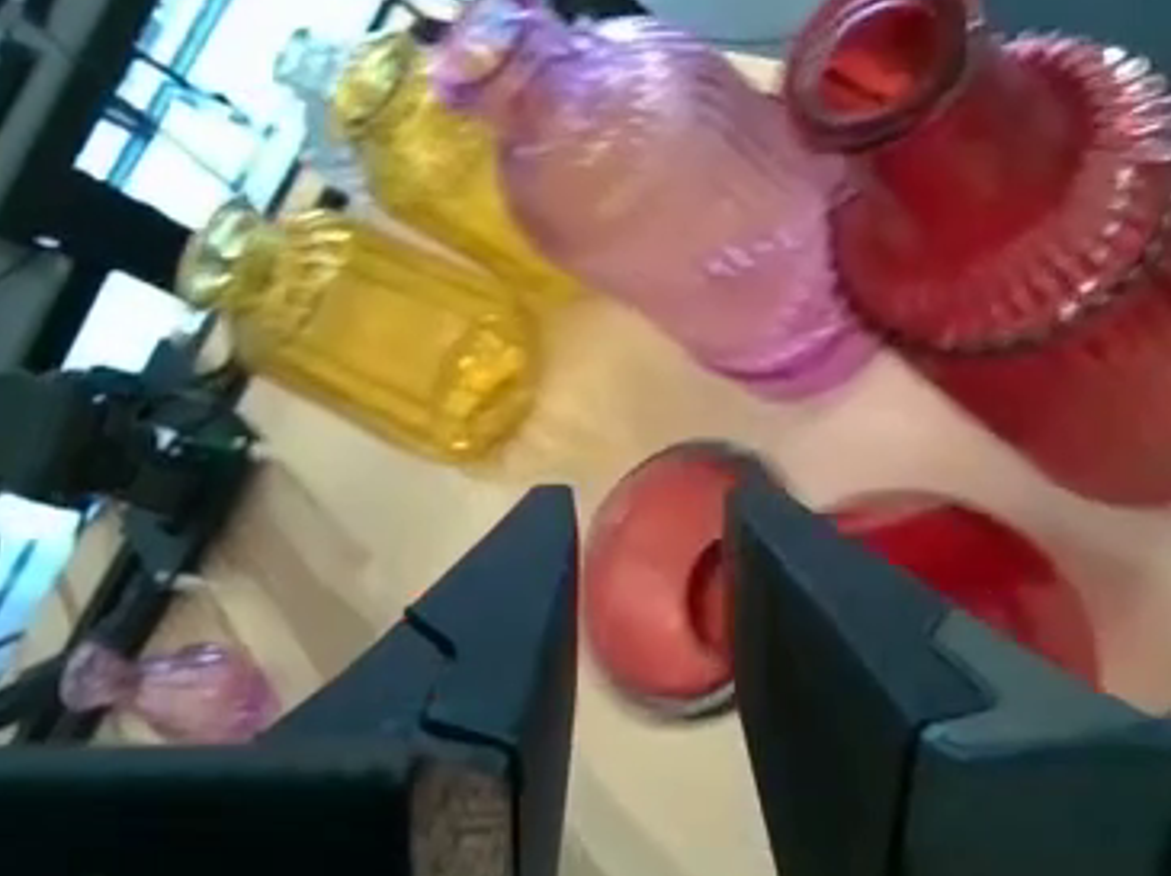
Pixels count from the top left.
<question>The length of the yellow vase seen at (376,325) is what?</question>
<answer>Around 4.6 in.</answer>
<question>the yellow vase seen at (376,325) how wide</question>
<answer>Around 2.2 in.</answer>
<question>The yellow vase seen at (376,325) or the taller pink vase seen at (662,174), which one's closer?</question>
<answer>The taller pink vase.</answer>
<question>Estimate how far from the lens the red vase seen at (1047,261) is.</question>
<answer>Around 5.8 in.</answer>
<question>How much is the distance from the taller pink vase seen at (662,174) to the yellow vase seen at (376,325)?</question>
<answer>Around 4.8 in.</answer>
